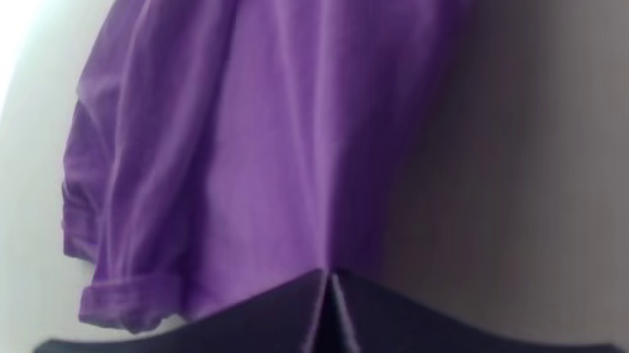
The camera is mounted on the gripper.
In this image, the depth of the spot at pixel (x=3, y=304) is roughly 35.8 centimetres.
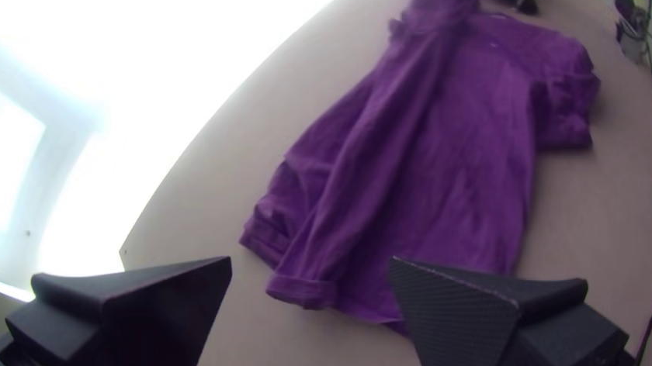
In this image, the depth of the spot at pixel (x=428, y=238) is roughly 23.7 centimetres.
